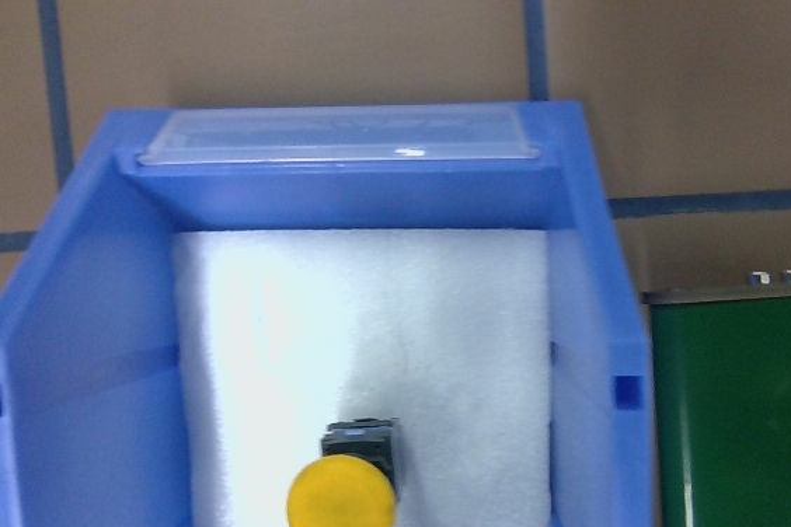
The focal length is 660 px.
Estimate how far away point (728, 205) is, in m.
0.321
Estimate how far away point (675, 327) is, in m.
0.260
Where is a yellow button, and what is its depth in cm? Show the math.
Pixel: (341, 503)
Edges: (288, 509), (394, 509)
Span in pixels = 394 - 288 = 106 px
Real span ≈ 3.6 cm
Depth = focal length × real span / span in pixels = 660 × 3.6 / 106 = 22.4 cm
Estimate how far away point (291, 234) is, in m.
0.292
